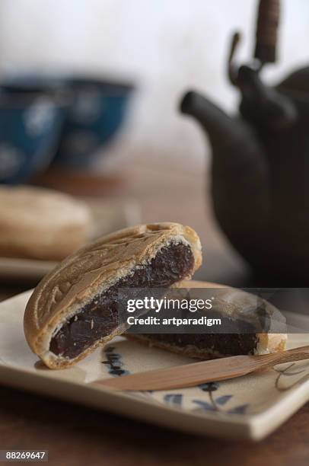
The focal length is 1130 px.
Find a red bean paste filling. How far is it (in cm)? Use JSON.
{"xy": [109, 301], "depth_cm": 41.5}
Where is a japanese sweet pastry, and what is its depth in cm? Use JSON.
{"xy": [98, 285], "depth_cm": 41.0}
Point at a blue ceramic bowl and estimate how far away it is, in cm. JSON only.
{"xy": [91, 119], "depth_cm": 78.1}
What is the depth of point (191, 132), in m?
0.89
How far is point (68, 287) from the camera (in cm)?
41.2
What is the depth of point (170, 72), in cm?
88.1
